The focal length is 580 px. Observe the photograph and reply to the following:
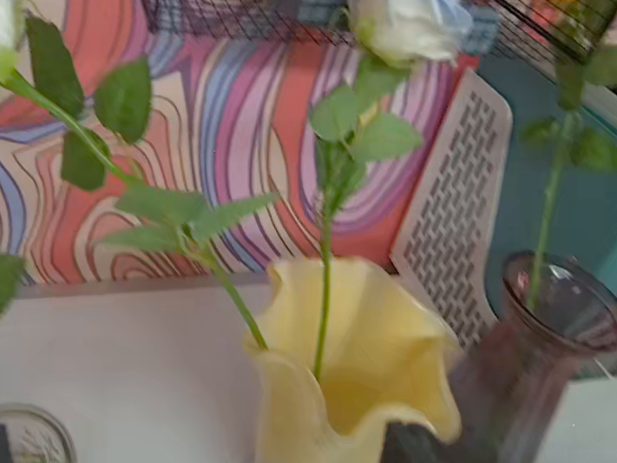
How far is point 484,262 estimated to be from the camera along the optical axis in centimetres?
71.6

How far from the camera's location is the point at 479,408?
1.950 feet

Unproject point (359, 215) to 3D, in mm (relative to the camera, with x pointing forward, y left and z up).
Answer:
(810, -62, 25)

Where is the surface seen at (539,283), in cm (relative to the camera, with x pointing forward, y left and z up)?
(55.4, -18.7, -3.5)

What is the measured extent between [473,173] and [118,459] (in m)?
0.475

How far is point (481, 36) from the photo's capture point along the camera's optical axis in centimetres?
44.9

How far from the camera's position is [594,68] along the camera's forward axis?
0.519 metres

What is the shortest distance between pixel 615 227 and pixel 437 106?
25.2cm

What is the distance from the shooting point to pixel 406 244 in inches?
33.19

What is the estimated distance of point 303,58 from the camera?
63.1cm

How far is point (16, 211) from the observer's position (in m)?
0.601

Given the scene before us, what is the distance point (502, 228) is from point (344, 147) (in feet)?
1.099

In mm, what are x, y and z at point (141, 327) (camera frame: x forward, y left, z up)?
(655, 189, -99)

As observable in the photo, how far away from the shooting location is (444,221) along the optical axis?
0.772 m

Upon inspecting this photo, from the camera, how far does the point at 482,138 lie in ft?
2.308

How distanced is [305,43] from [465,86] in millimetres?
211

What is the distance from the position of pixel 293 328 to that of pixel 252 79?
28.0cm
